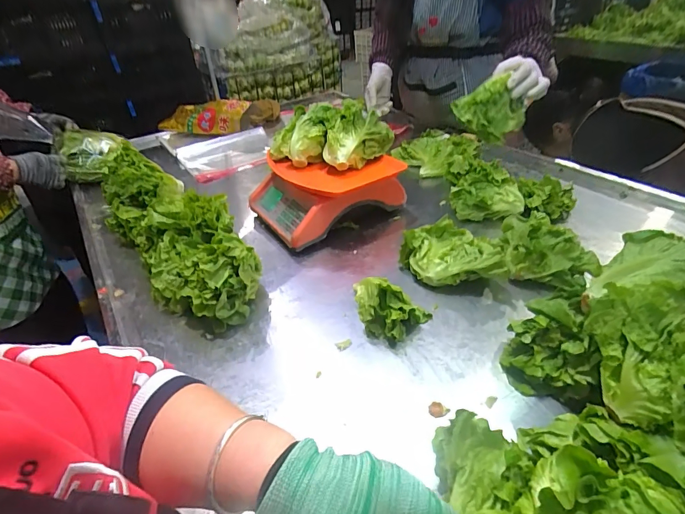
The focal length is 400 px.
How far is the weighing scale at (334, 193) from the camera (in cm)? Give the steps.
Endpoints: (248, 200), (405, 203)
Actual size ~ 36.3 cm
Size in the image = sqrt((405 - 248)**2 + (203 - 200)**2) = 157 px
Depth = focal length * actual size / size in the image = 400 * 36.3 / 157 = 92.5 cm
